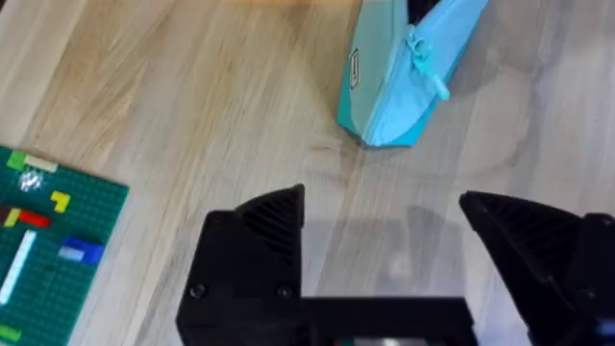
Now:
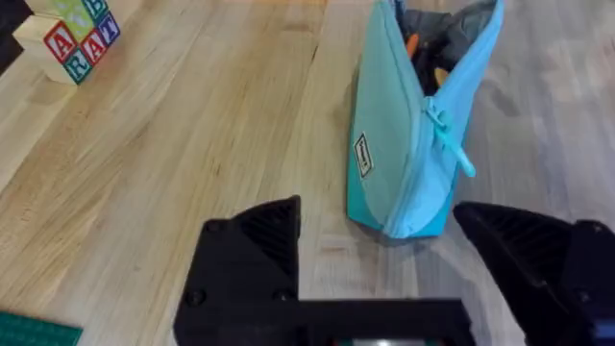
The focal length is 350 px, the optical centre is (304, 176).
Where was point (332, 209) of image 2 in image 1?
[325, 112]
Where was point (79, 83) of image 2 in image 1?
out of view
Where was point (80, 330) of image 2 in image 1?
[128, 187]
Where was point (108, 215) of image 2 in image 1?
[140, 100]
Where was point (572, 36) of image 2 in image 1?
out of view
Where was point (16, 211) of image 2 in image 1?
[69, 90]
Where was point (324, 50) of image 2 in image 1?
out of view
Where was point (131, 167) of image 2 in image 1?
[156, 58]
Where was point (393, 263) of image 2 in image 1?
[367, 164]
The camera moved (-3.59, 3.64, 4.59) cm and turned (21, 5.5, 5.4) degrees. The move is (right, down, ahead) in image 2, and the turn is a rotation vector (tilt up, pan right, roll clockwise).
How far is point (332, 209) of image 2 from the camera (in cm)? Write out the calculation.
In image 1: (325, 112)
Lens distortion: small
Corrected for the turn = (325, 112) rotated by (-21, -5.5, -5.4) degrees = (291, 242)
Disparity in x = 291 - 332 = -41 px
Pixels from centre = 291 - 304 = -13 px
Depth = (focal length * move right - pixels from centre * move ahead) / disparity = (350 * (-3.59) - (-13) * 4.59) / (-41) = (-1256.5 - (-59.67)) / (-41) = -1196.83 / (-41) = 29.2 cm
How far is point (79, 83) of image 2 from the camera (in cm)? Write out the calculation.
In image 1: out of view, so can't triangulate
Estimated depth ~ 36.1 cm
